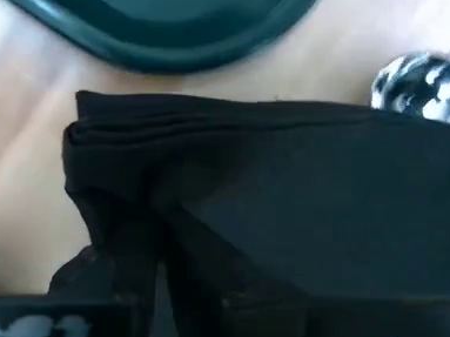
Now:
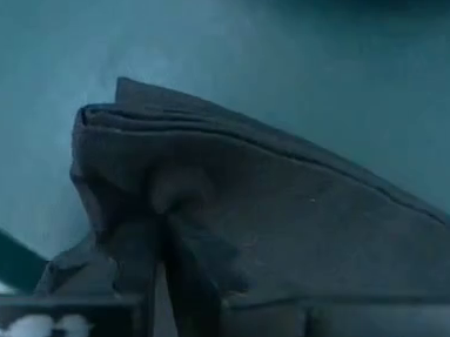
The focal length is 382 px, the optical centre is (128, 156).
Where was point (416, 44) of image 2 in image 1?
out of view
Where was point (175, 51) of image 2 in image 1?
out of view
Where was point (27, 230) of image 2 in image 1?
out of view
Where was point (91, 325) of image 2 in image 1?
on the gripper
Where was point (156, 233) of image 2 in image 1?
on the gripper
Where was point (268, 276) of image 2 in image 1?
on the gripper
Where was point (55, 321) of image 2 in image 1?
on the gripper
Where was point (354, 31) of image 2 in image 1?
out of view
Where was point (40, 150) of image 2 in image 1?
out of view
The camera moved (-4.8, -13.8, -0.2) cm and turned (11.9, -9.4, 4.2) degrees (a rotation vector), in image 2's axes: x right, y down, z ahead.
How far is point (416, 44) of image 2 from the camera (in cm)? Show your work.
In image 1: out of view, so can't triangulate
Depth ≈ 16.9 cm
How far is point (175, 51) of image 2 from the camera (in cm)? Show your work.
In image 1: out of view, so can't triangulate
Depth ≈ 18.3 cm
